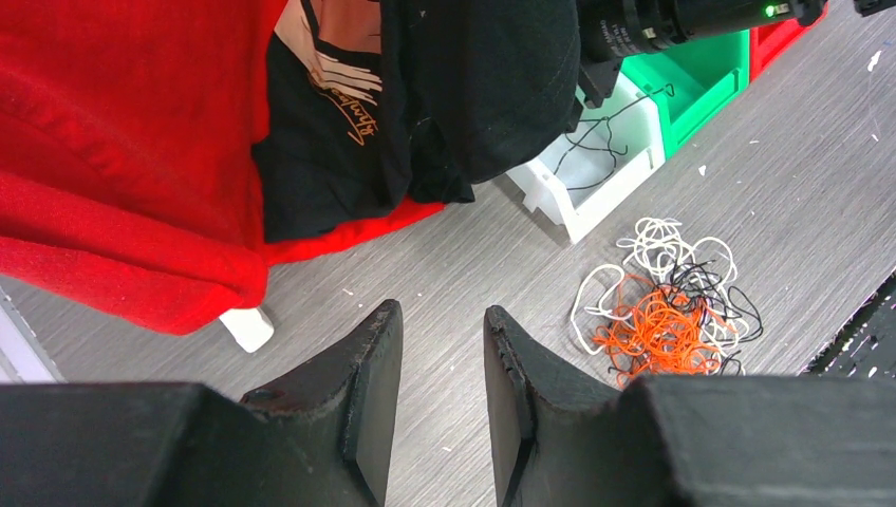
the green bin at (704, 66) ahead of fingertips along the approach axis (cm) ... 35
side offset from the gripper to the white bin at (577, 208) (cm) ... right by 12
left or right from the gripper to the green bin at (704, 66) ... right
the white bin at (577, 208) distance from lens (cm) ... 40
